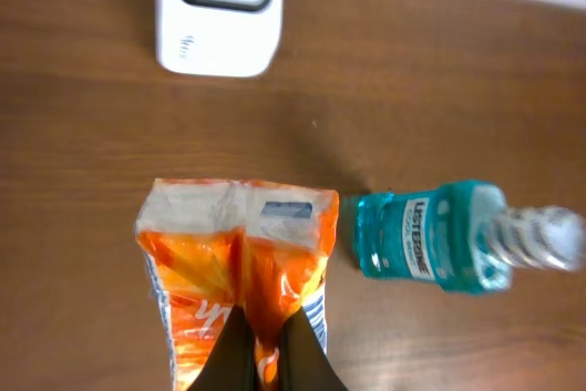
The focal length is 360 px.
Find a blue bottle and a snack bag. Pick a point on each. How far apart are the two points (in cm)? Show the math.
Blue bottle: pixel (443, 236), depth ≈ 24.2 cm
Snack bag: pixel (237, 235), depth ≈ 8.4 cm
Offset in the image plane ≈ 12.6 cm
Depth offset = 24.2 − 8.4 = 15.8 cm
Total distance = √(offset in the image plane² + depth offset²) = √(12.6² + 15.8²) = 20.2 cm
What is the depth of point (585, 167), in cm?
45.5
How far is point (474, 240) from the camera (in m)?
0.220
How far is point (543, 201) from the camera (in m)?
0.425
